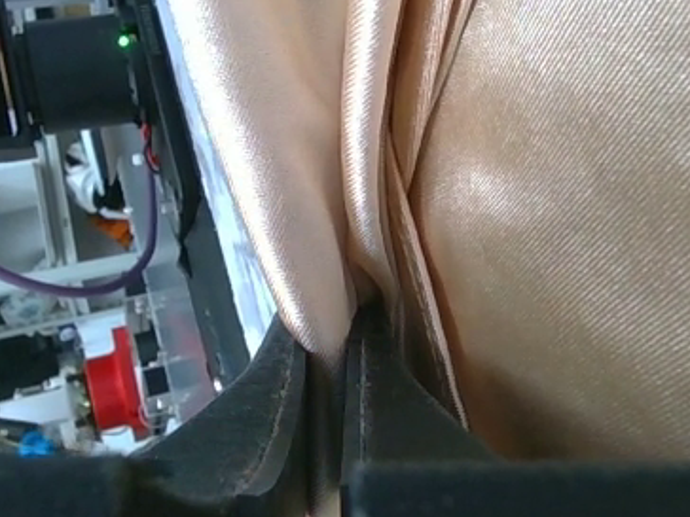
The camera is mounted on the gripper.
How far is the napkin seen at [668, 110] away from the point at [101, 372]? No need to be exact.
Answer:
43 in.
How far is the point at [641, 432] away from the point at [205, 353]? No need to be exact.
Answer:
15 in.
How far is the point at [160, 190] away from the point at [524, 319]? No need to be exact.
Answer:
16 in.
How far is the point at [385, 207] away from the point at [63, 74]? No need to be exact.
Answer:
13 in.
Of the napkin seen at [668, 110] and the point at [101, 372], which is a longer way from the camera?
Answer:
The point at [101, 372].
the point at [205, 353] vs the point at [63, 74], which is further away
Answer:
The point at [205, 353].
